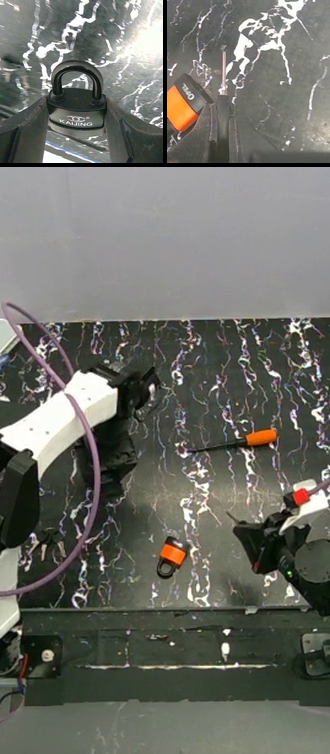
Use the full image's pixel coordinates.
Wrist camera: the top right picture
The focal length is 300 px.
Question: Checking: how far is the key at 223,73 from my camera right now? I need it in millimetres. Number only.
Answer: 314

Question: Tell me how far into the scene the small orange padlock at 179,106 sits, measured from the camera. I need it in millimetres. Number only.
Answer: 292

Question: how far between the key at 223,73 and the spot at pixel 173,9
I need it in millimetres. Number only.
Answer: 121

Question: what is distance of the spot at pixel 272,40 to the camera
I need it in millimetres. Number only.
Answer: 315

Question: Distance of the spot at pixel 219,39 from the lens? I need it in millimetres. Number only.
Answer: 333

